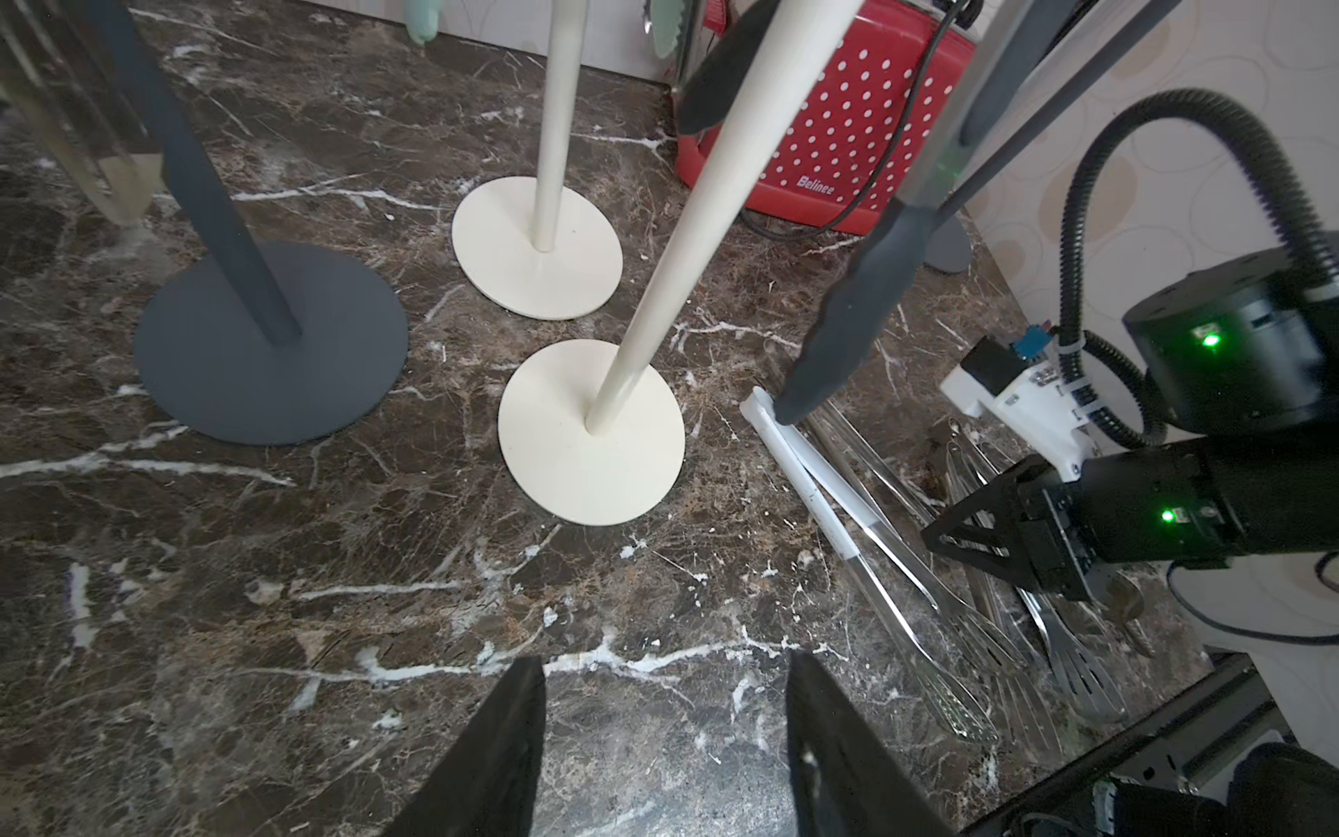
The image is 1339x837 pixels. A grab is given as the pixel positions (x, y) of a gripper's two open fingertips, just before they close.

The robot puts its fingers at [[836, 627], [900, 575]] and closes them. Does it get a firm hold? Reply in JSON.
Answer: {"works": false, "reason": "off_balance"}

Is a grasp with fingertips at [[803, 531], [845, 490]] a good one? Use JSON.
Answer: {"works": true}

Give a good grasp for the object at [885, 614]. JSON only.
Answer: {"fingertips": [[767, 493], [833, 458]]}

